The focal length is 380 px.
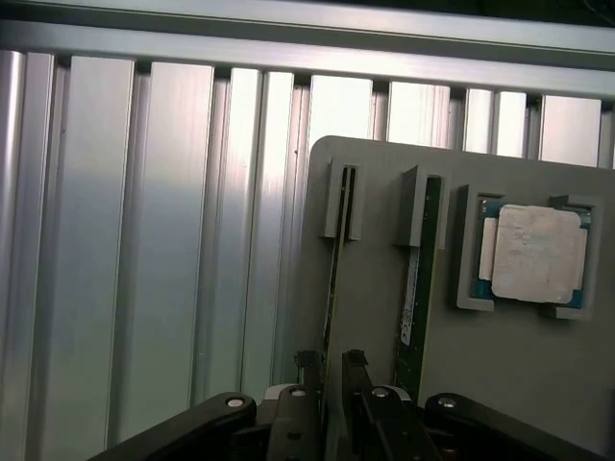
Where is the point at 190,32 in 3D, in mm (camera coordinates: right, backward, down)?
(-59, -190, -103)

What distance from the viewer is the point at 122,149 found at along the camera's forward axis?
0.186m

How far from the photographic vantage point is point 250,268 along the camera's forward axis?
0.616 ft

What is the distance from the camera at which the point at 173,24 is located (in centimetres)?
18.9

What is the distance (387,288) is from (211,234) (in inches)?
3.54

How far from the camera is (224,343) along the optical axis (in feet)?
0.613

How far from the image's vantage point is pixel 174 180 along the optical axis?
18.7cm

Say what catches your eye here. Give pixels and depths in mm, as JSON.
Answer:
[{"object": "linkage bars", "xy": [192, 424], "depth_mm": 87}, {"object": "ram", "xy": [332, 270], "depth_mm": 167}]

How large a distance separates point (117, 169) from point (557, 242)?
21.2cm

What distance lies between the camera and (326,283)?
182mm

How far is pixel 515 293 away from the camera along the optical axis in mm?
170

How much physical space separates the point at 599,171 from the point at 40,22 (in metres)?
0.288

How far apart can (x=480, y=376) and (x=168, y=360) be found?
153 millimetres

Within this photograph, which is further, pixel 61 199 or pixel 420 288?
pixel 61 199

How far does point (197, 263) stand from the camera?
18.6cm

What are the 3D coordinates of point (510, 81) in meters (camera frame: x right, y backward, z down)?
(0.105, -0.193, -0.079)

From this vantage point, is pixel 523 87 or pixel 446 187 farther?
pixel 523 87
